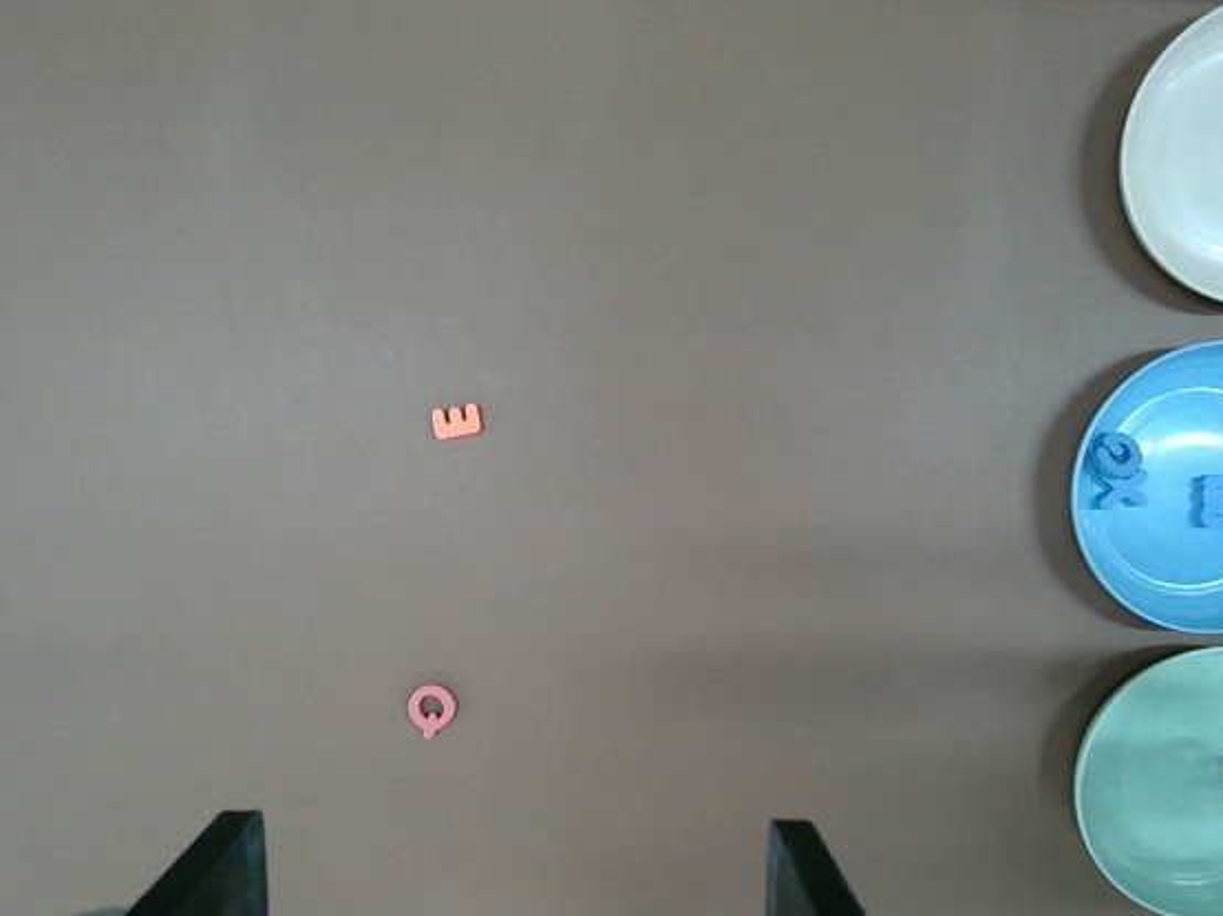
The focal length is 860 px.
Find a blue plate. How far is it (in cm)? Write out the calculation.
Position in the image: (1171, 488)
Opposite edges: (1171, 354), (1171, 627)
Apparent size = 627 - 354 = 273 px
True size ~ 18.7 cm
Depth = focal length * true size / apparent size = 860 * 18.7 / 273 = 58.9 cm
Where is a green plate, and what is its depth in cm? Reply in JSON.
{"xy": [1166, 831], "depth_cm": 61.5}
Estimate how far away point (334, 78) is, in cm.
57.8
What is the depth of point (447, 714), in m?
0.610
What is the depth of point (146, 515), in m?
0.606
